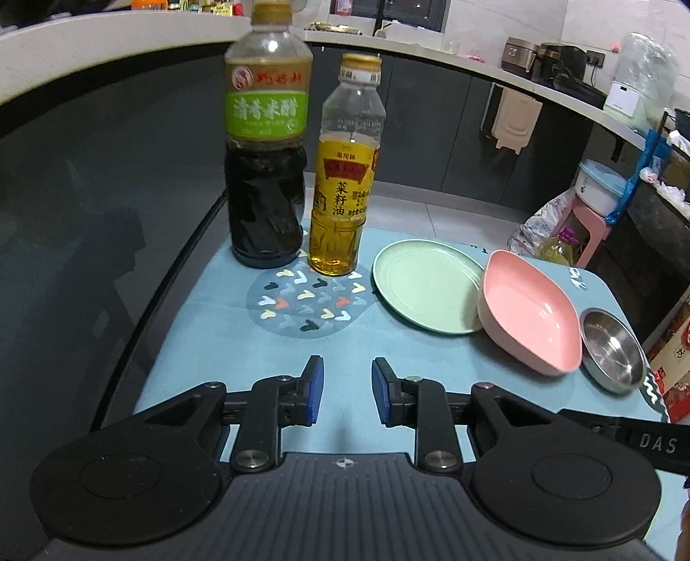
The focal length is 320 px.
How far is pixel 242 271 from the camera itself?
31.0 centimetres

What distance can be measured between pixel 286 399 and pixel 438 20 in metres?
1.94

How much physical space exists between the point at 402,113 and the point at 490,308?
1175mm

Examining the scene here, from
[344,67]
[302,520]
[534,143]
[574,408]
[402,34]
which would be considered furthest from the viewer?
[402,34]

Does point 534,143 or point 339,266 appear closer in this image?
point 339,266

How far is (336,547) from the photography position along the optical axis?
0.125 ft

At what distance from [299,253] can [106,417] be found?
290 millimetres

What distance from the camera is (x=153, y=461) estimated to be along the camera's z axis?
0.05 m

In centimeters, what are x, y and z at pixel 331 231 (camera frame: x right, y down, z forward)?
(-1.2, -5.1, 28.7)

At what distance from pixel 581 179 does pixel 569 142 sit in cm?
46.5

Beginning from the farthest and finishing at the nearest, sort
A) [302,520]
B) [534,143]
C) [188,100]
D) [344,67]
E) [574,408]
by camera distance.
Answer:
[534,143]
[188,100]
[574,408]
[344,67]
[302,520]

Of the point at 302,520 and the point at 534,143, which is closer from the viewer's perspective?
the point at 302,520

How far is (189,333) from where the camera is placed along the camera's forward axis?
0.818 ft

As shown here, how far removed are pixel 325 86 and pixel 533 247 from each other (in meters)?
1.05

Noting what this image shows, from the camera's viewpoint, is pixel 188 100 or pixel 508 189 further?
pixel 508 189

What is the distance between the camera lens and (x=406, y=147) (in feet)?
4.16

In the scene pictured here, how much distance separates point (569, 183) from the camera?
4.136 ft

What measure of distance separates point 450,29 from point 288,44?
1709 mm

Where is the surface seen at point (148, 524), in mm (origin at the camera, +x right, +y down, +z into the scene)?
(-33, 40, 36)

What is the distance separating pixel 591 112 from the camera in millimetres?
676

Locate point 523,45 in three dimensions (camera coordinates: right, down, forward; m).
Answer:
(0.870, -1.188, 1.052)

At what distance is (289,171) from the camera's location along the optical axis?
259 millimetres

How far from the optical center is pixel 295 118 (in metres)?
0.22
